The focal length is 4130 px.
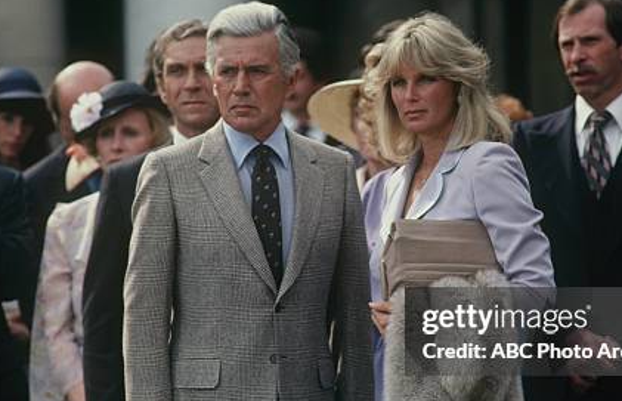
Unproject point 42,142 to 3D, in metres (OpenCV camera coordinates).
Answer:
(-1.24, -0.27, 19.10)

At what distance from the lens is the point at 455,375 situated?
10.8 metres

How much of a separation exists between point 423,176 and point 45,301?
4109 mm

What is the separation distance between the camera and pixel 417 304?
35.7 ft

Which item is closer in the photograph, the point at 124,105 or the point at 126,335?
the point at 126,335

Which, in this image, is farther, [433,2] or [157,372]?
[433,2]

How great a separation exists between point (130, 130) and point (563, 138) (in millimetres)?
2108

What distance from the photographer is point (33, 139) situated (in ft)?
62.3

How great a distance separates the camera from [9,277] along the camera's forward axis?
1478 centimetres

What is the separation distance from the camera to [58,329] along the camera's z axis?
15.2 m

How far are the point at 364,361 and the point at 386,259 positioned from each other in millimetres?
284

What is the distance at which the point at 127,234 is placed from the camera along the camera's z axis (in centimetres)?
1197

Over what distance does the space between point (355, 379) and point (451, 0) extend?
1030 centimetres

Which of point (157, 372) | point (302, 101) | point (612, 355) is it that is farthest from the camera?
point (302, 101)

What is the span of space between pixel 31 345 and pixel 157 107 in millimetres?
1050

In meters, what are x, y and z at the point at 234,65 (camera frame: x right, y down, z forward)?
(-0.20, -0.36, 10.97)

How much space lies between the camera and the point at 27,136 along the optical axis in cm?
1885

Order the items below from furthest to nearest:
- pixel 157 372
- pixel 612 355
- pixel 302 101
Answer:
pixel 302 101
pixel 612 355
pixel 157 372

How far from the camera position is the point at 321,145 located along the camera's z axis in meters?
11.4

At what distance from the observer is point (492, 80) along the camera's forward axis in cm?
2117

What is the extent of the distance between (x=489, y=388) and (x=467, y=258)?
14.6 inches

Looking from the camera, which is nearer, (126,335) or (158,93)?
(126,335)

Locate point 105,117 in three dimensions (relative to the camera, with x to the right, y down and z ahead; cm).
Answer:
(-77, -31, 1544)
